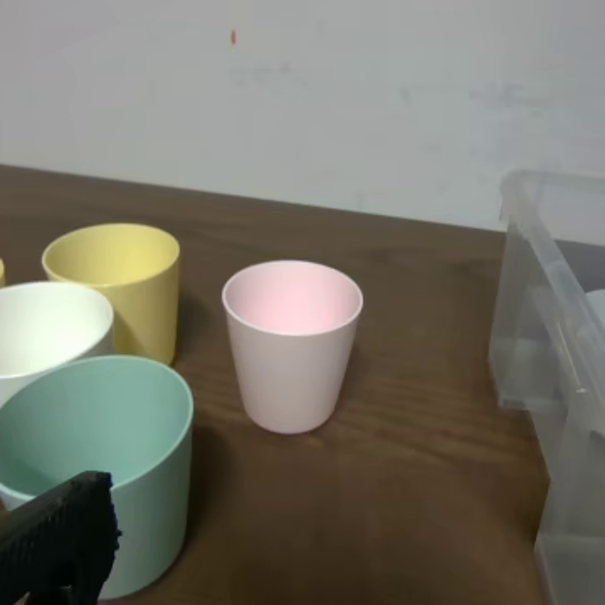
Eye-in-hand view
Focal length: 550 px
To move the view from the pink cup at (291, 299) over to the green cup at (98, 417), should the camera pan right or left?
Left
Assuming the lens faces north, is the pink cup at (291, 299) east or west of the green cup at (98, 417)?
East
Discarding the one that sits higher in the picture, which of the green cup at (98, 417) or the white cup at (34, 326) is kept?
The green cup
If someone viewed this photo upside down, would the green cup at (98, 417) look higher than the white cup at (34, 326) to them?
Yes
